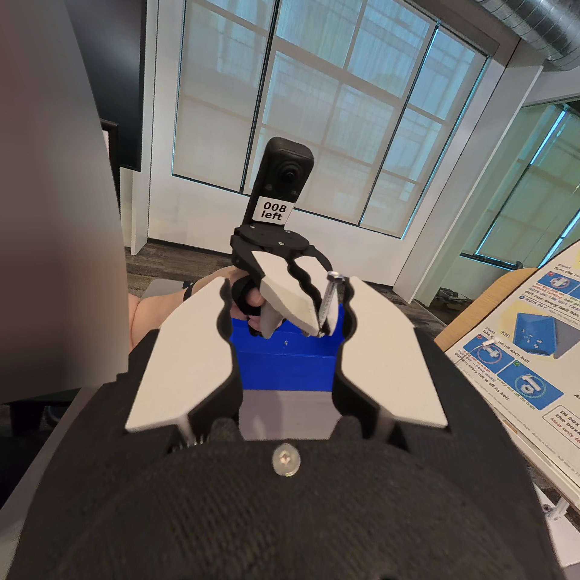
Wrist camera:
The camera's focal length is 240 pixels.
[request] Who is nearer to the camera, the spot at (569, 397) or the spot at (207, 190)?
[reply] The spot at (569, 397)
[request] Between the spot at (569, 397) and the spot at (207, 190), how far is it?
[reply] 2.85m
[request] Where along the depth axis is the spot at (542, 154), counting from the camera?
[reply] 3.29m
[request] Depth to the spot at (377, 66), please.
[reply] 2.46m
